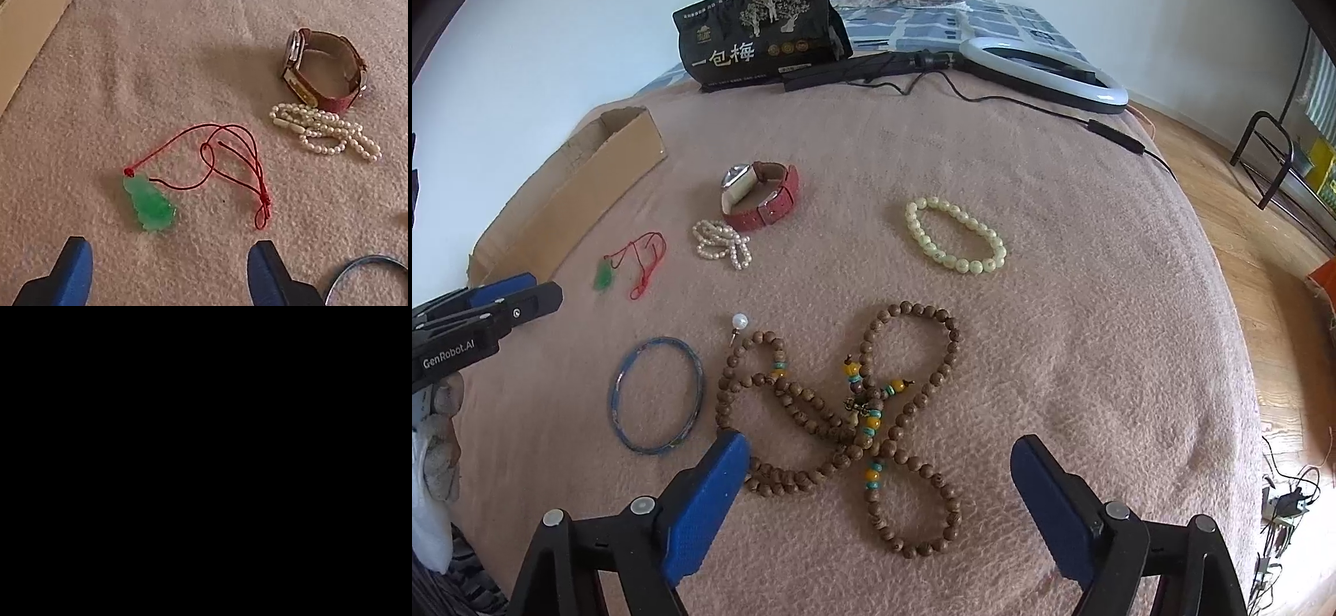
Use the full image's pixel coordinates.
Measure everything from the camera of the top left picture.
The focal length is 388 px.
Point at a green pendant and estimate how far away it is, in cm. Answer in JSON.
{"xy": [149, 206], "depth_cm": 18.1}
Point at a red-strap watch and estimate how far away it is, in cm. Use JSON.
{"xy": [324, 67], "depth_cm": 24.1}
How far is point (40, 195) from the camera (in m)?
0.182
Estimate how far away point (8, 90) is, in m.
0.200
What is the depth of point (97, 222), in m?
0.176
